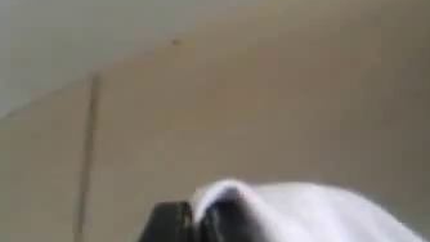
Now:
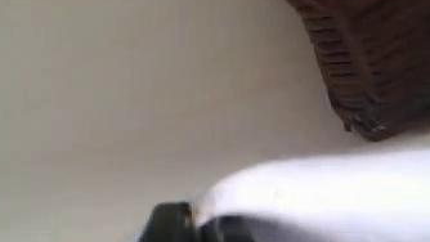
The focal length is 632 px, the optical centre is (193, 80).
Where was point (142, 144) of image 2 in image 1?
[390, 206]
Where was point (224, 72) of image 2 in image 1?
out of view
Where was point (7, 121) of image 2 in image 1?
[279, 177]
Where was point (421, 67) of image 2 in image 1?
out of view
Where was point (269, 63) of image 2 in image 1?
out of view
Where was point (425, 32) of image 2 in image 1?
out of view
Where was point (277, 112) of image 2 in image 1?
out of view
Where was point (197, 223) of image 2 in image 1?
on the gripper
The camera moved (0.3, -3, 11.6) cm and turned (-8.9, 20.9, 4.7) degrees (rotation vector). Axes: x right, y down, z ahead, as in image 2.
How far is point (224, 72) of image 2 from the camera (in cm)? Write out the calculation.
Match in image 1: out of view, so can't triangulate
Depth by eye ~ 41.4 cm
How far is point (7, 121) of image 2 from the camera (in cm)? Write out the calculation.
Match in image 1: (279, 177)
Lens distortion: small
Corrected for the turn = (279, 177) rotated by (8.9, -20.9, -4.7) degrees = (49, 80)
Shift in x = 49 - 7 = 42 px
Pixels from centre = 49 - 193 = -144 px
Depth = (focal length * move right - pixels from centre * move ahead) / shift = (632 * 0.3 - (-144) * 11.6) / 42 = (189.6 - (-1670.4)) / 42 = 1860 / 42 = 44.3 cm
